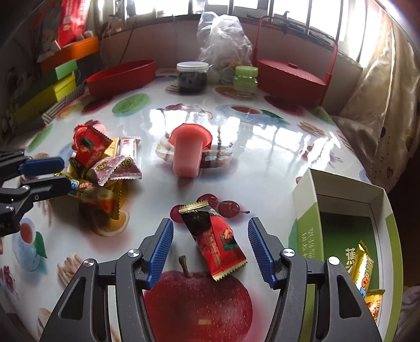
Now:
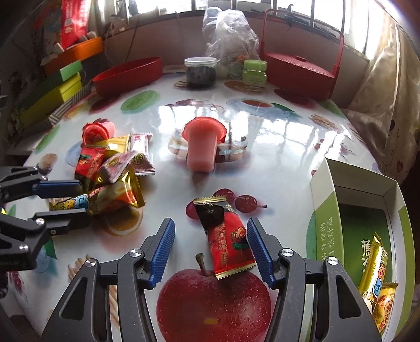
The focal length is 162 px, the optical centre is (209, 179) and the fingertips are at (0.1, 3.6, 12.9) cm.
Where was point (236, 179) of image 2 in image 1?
[220, 185]
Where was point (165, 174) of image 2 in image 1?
[151, 179]
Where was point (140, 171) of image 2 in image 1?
[127, 175]
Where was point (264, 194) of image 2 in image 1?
[247, 200]
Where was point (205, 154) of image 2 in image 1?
[191, 160]
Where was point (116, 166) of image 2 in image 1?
[104, 170]
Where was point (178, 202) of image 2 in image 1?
[163, 205]
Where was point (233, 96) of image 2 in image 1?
[223, 102]
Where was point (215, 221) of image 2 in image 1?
[202, 225]
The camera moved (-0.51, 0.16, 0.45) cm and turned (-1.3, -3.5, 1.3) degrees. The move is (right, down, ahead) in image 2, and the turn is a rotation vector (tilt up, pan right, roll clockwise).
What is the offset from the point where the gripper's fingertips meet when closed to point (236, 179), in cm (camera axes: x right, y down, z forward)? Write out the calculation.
Match in image 1: (220, 185)
Lens distortion: small
Without the rotation = (220, 185) rotated by (1.3, 3.5, -1.3) degrees = (230, 181)
Parallax in x = 230 - 236 = -6 px, too small to triangulate
Depth by eye ~ 15.2 cm
Right of the camera = (x - centre x) * depth / focal length = (236 - 209) * 15.2 / 162 = 2.5 cm
Down from the camera = (y - centre y) * depth / focal length = (179 - 179) * 15.2 / 162 = 0.0 cm
Offset = (right, down, depth) - fingertips = (2.5, 0.0, 15.2) - (0.1, 3.6, 12.9) = (2.4, -3.6, 2.3) cm
Is that point where the fingertips would close? no
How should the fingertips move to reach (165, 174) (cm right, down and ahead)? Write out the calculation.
Match in image 1: (151, 179)
Lens distortion: small
Without the rotation = (151, 179) rotated by (1.3, 3.5, -1.3) degrees = (162, 177)
Parallax in x = 162 - 165 = -3 px, too small to triangulate
Depth by eye ~ 15.8 cm
Right of the camera = (x - centre x) * depth / focal length = (165 - 209) * 15.8 / 162 = -4.3 cm
Down from the camera = (y - centre y) * depth / focal length = (174 - 179) * 15.8 / 162 = -0.5 cm
Offset = (right, down, depth) - fingertips = (-4.3, -0.5, 15.8) - (0.1, 3.6, 12.9) = (-4.4, -4.1, 2.9) cm
Is that point where the fingertips would close? no
